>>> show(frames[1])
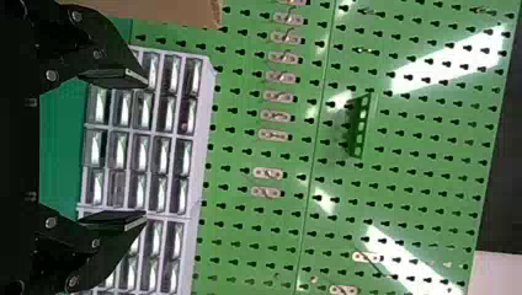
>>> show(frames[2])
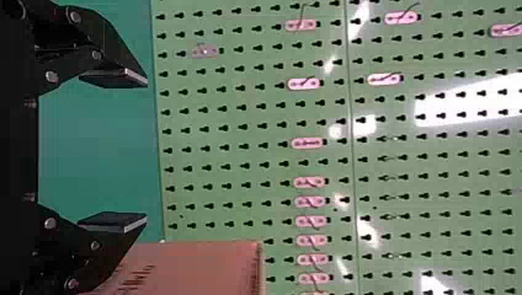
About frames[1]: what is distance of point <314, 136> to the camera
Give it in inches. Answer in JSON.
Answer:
{"estimate_in": 28.5}
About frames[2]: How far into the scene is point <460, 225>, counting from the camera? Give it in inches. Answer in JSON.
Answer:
{"estimate_in": 27.3}
